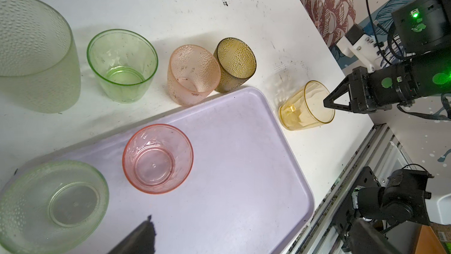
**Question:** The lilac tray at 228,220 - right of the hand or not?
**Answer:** no

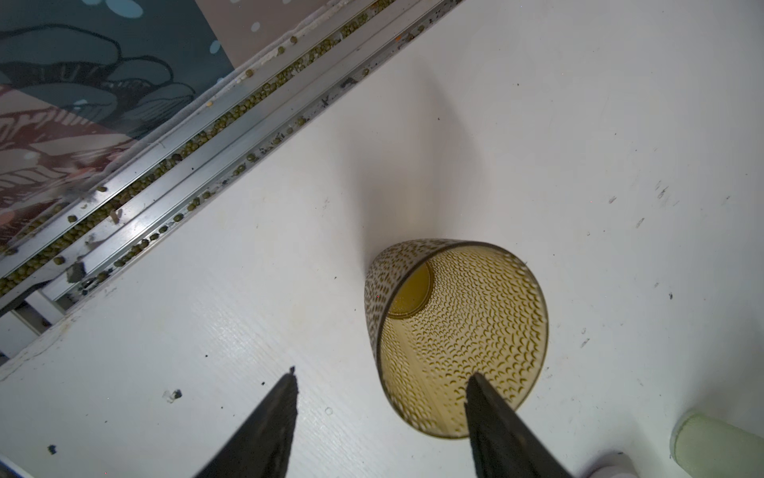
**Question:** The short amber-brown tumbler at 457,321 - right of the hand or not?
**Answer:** yes

